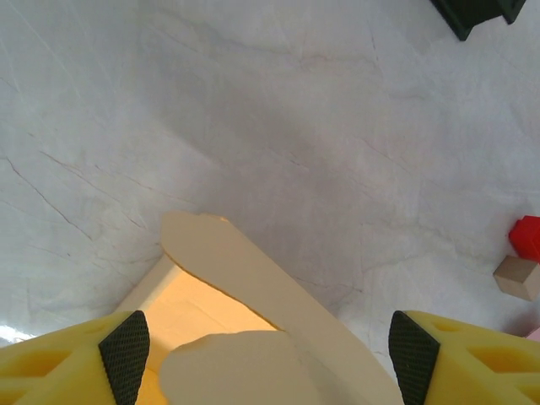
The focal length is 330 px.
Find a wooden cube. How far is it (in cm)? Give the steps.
Location: (516, 274)
Edge pixels: (514, 295), (521, 259)
Size in pixels = √((521 - 514)² + (295 - 259)²) = 37 px
Real size ≈ 3.9 cm
Depth = focal length × real size / size in pixels = 330 × 3.9 / 37 = 34.8 cm
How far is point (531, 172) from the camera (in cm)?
35.7
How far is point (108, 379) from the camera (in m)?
0.072
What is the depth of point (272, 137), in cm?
23.3
